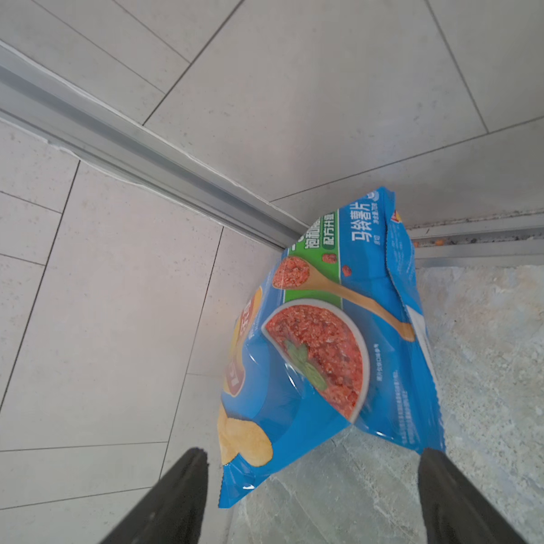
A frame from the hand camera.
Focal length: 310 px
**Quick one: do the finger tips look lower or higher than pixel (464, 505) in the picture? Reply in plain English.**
The finger tips are higher in the picture.

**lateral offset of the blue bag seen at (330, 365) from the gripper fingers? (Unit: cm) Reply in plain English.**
Looks like 0.7 centimeters to the right.

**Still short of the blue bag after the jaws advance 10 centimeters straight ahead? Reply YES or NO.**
NO

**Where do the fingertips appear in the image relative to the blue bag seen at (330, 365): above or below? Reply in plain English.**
The fingertips appear below the blue bag seen at (330, 365) in the image.

